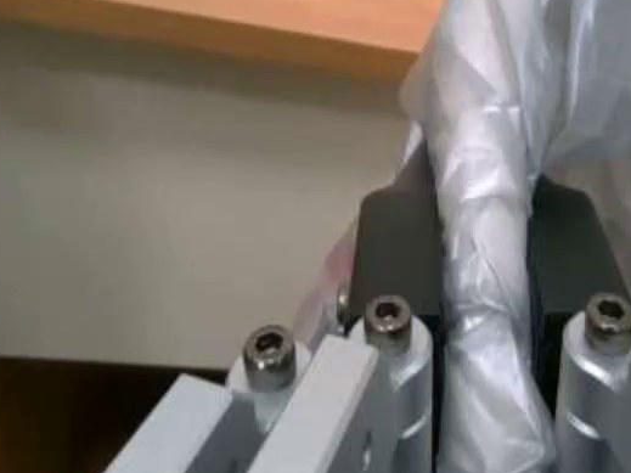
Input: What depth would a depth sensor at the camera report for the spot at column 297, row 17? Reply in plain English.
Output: Seen from the camera, the spot at column 297, row 17 lies at a depth of 279 mm.
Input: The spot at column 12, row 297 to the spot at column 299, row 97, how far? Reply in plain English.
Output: A straight line from the spot at column 12, row 297 to the spot at column 299, row 97 would be 171 mm long.
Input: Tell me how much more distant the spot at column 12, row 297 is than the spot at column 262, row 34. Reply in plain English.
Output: With the spot at column 262, row 34 set to zero depth, the spot at column 12, row 297 sits at 73 mm.
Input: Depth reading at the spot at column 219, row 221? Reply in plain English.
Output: The spot at column 219, row 221 is at a depth of 319 mm.
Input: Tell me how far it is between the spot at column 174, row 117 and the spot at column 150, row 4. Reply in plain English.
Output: A string stretched from the spot at column 174, row 117 to the spot at column 150, row 4 would measure 46 mm.
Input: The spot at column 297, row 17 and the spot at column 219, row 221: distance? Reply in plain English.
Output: Going straight from the spot at column 297, row 17 to the spot at column 219, row 221 covers 91 mm.
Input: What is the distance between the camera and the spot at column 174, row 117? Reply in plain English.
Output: The camera is separated from the spot at column 174, row 117 by 296 mm.
